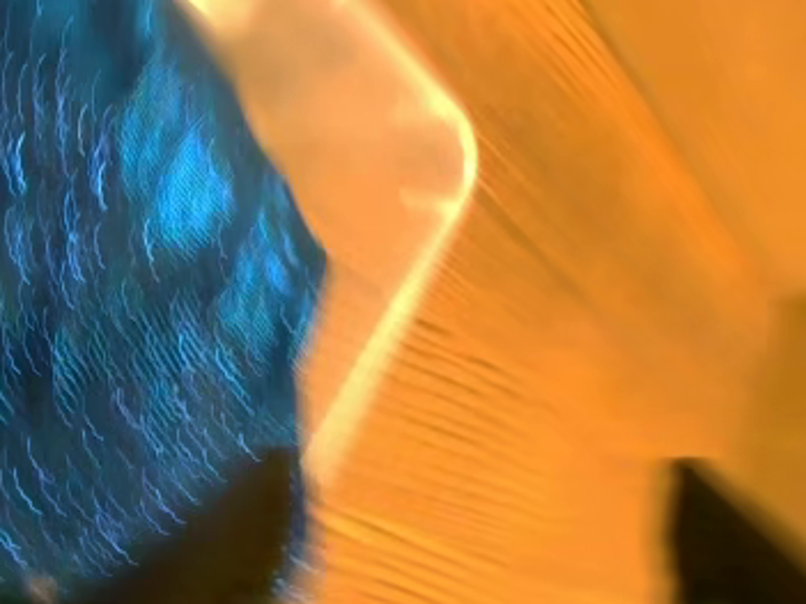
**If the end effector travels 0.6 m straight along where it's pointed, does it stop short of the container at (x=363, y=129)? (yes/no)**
no

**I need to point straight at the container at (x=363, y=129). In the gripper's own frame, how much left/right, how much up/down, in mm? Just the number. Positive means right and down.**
[-63, 65]

